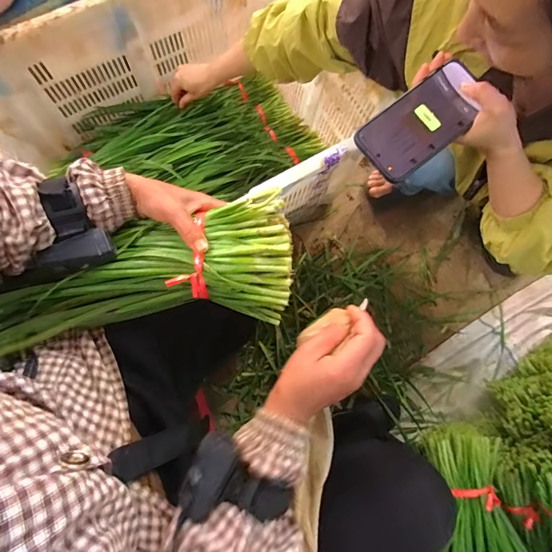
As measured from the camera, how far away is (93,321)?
38.6cm

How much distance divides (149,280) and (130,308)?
41mm

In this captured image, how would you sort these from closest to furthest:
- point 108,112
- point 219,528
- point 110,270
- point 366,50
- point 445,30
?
point 219,528
point 110,270
point 445,30
point 366,50
point 108,112

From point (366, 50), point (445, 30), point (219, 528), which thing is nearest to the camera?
point (219, 528)

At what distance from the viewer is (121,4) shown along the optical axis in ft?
2.043

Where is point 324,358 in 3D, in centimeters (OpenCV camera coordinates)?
(4.7, 8.0, 34.1)

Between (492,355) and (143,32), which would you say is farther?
(492,355)

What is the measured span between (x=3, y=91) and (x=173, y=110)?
0.989 feet

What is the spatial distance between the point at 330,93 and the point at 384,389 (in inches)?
26.25

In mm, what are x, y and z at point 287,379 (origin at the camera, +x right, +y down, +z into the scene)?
(11, 102, 346)

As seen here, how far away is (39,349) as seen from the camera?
39.1cm

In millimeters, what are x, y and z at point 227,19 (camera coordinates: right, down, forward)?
(-105, -558, 764)

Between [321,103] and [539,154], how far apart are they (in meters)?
0.467

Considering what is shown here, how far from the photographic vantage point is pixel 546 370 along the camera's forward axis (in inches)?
28.47

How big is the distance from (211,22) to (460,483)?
1.004m

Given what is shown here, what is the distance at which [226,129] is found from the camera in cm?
75.7

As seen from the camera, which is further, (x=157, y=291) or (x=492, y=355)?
(x=492, y=355)

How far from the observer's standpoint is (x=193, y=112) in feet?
2.482

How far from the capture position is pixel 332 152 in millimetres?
560

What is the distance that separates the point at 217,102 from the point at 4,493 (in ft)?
2.533

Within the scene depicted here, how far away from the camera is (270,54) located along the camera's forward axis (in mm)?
590

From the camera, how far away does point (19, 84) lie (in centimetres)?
64.5

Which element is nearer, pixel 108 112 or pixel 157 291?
pixel 157 291
